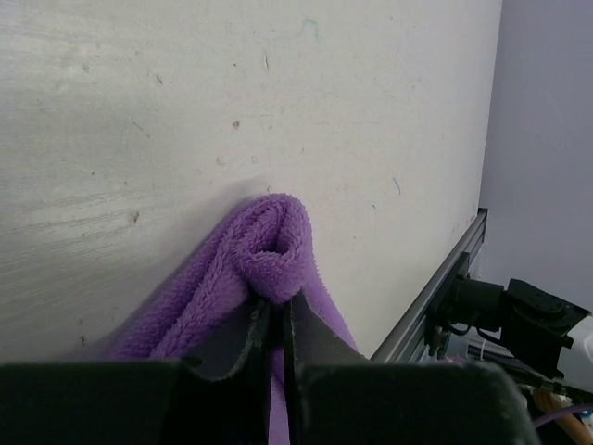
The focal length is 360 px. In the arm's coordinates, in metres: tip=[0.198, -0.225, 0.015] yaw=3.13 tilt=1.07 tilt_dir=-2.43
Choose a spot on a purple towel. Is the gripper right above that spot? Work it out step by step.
Purple towel: pixel (260, 249)
Spot straight below the gripper: (282, 285)
Error right in the image ≈ -0.020 m
Error up in the image ≈ 0.021 m
Image right, in the arm's axes = (cos(yaw), sin(yaw)) = (cos(3.13), sin(3.13)) = (-1.000, 0.012)
Image up, in the arm's axes = (-sin(yaw), cos(yaw)) = (-0.012, -1.000)
Move = error right × image right + error up × image up = -0.020 × (-1.000, 0.012) + 0.021 × (-0.012, -1.000) = (0.020, -0.021) m
Goal = tip + move = (0.198, -0.225) + (0.020, -0.021) = (0.218, -0.246) m
Distance to move = √(0.020² + (-0.021)²) = 0.029 m
Lined up (within 0.02 m)? 0.029 ≥ 0.02, so no
